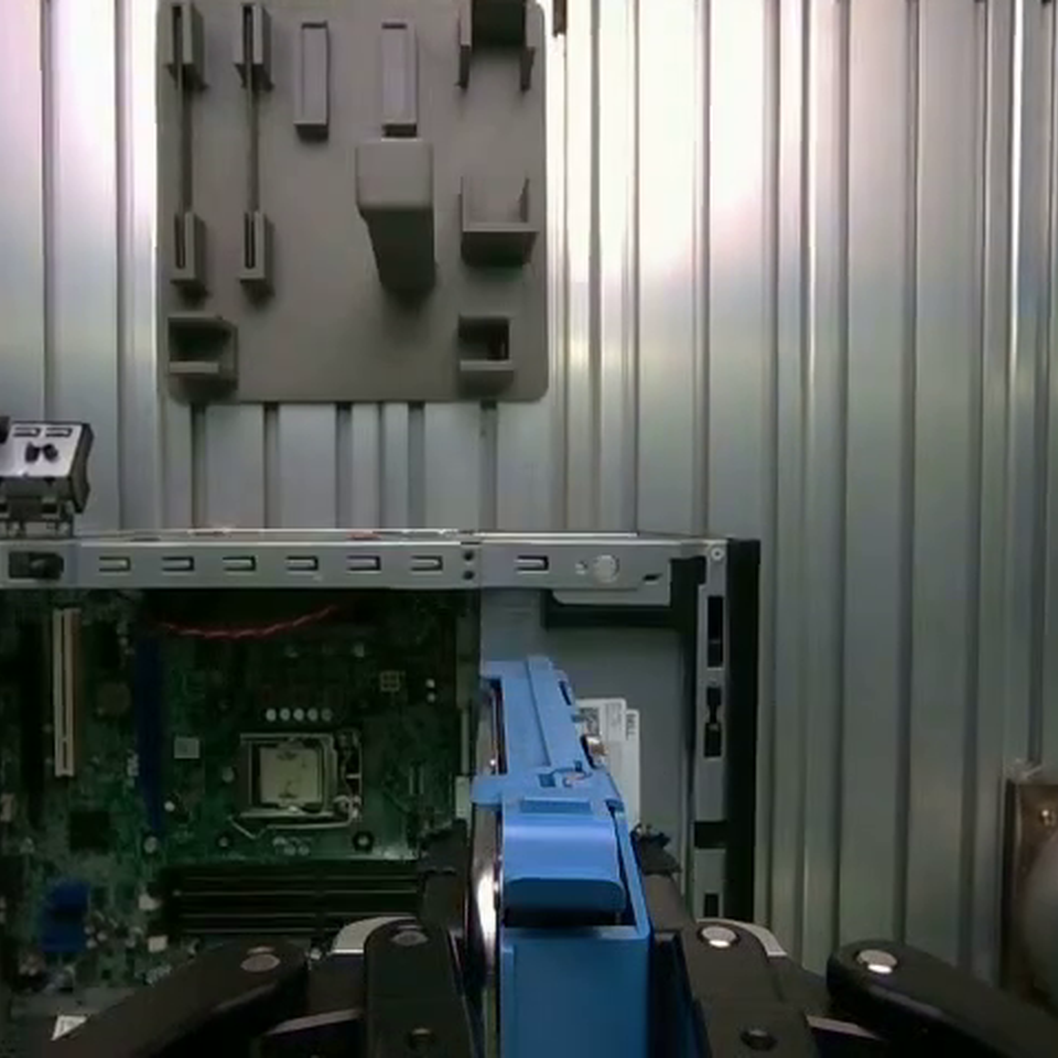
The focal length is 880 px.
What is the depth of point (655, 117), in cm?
48.3
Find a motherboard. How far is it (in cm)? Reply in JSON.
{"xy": [234, 761], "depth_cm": 46.2}
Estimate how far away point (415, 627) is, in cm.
46.5
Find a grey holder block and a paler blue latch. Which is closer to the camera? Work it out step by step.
Grey holder block: pixel (391, 166), depth ≈ 33.4 cm
Paler blue latch: pixel (571, 937), depth ≈ 11.9 cm
Compare the depths: 11.9 < 33.4
Closer to the camera: paler blue latch
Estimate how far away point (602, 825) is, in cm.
13.1
